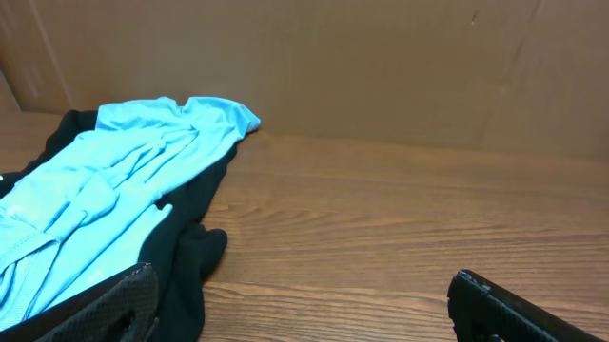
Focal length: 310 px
(1) Give the along-axis distance from the fingertip plane to the large black garment at (186, 256).
A) 26.3 cm B) 14.1 cm
Solution: B
(2) Is 20 cm more than the distance from the fingertips to the crumpled light blue T-shirt at (113, 180)?
A) No B) Yes
Solution: A
(3) By how much, and which way, is the large black garment at (186, 256) off to the side of the gripper?
A) 10.6 cm to the left B) 10.6 cm to the right
Solution: A
